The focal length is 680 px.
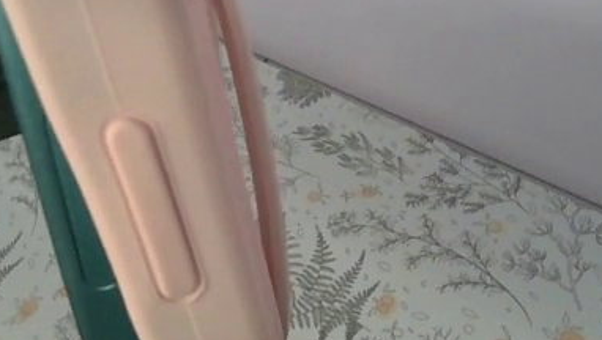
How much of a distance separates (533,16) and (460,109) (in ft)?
0.393

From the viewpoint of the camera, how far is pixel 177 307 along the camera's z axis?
0.197 ft

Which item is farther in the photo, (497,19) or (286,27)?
(286,27)

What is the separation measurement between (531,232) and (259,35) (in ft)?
0.999

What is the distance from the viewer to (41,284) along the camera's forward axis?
1.709 feet

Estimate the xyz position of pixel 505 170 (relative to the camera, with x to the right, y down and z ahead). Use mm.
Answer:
(151, 1, 507)

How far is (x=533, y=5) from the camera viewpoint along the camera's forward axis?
394 millimetres

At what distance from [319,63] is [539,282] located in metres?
0.264

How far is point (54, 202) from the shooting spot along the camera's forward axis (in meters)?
0.068

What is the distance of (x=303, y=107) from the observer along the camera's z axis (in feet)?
1.925

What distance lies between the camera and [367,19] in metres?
0.506

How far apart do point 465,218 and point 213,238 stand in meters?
0.452

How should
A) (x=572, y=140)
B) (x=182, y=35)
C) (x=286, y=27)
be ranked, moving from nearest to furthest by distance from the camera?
1. (x=182, y=35)
2. (x=572, y=140)
3. (x=286, y=27)

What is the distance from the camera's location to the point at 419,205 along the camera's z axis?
0.503 meters

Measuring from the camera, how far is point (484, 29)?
43.5 centimetres

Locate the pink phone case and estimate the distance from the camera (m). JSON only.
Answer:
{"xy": [134, 96], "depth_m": 0.049}

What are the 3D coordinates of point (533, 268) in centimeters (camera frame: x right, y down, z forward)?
(15.5, 6.6, 45.5)
